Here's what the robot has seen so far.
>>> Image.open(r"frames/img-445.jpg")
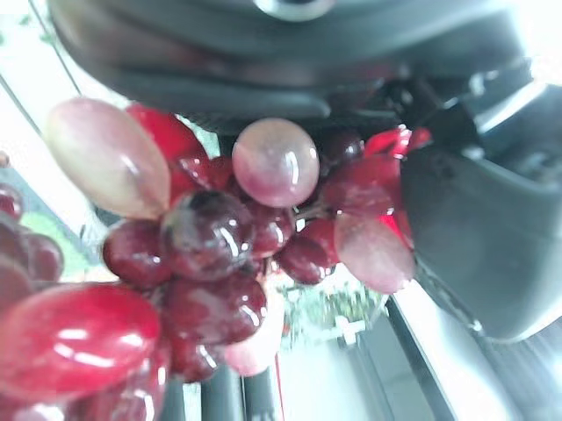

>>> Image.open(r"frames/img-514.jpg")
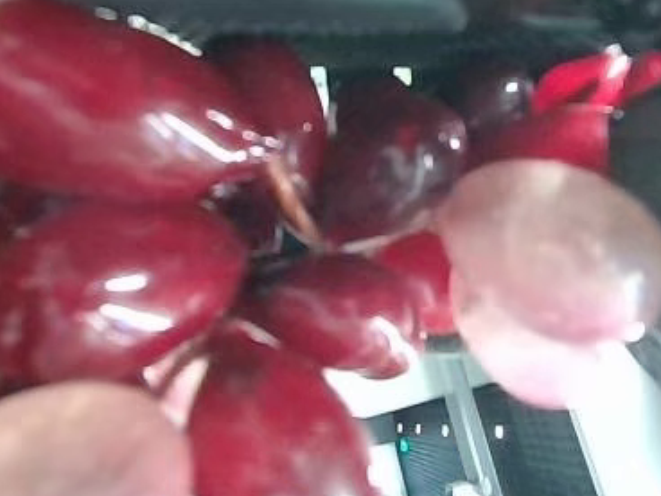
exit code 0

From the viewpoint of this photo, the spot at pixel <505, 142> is 3 inches away.
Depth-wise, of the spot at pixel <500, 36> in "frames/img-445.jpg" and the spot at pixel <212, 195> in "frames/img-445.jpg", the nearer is the spot at pixel <500, 36> in "frames/img-445.jpg".
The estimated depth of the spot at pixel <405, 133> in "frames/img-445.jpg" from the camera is 3 inches.
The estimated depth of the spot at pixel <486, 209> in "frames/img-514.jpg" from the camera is 3 inches.
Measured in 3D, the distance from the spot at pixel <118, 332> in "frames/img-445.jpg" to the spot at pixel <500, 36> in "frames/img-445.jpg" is 4 inches.
